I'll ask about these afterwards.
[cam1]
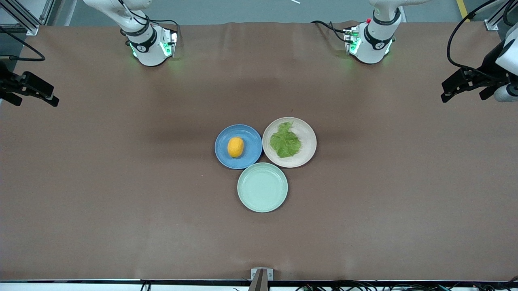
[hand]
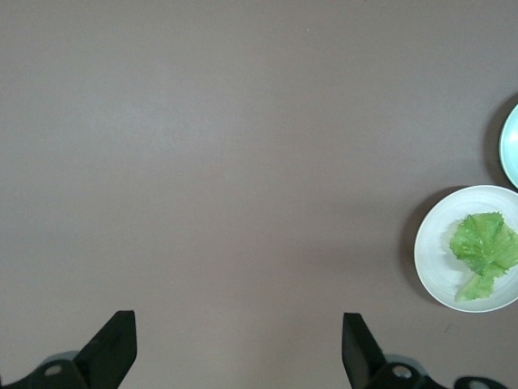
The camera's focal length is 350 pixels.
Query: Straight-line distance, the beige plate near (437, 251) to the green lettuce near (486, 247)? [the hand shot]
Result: 3.1 in
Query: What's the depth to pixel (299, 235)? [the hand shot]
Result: 25.0 in
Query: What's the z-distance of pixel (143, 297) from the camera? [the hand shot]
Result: 25.9 in
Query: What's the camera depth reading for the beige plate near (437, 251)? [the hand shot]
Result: 24.4 in
